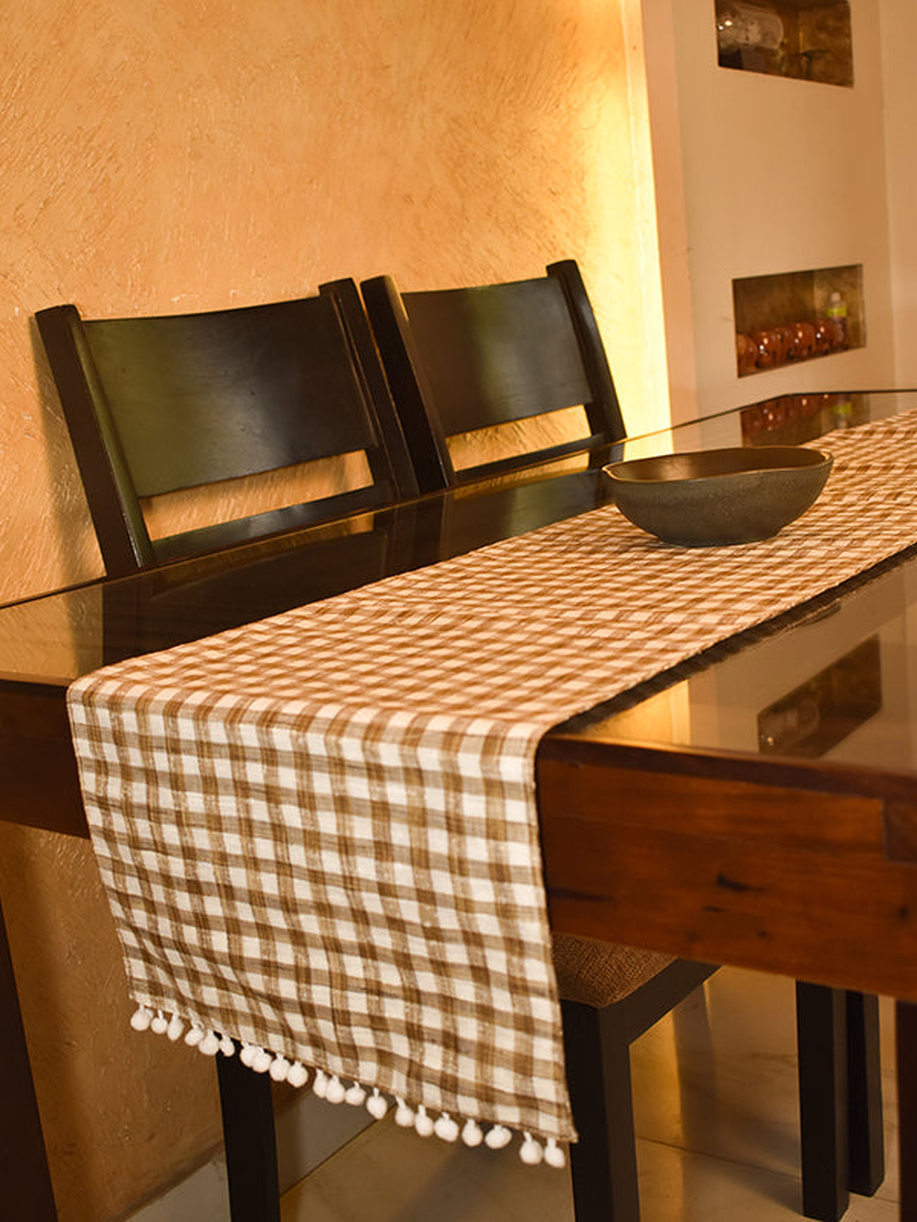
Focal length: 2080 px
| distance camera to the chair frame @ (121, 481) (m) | 2.39 |
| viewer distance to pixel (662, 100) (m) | 3.79 |
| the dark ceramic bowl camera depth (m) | 2.01 |
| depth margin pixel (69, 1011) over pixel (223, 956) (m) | 0.74 |
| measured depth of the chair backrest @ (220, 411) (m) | 2.54 |
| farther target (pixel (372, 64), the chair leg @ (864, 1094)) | pixel (372, 64) |
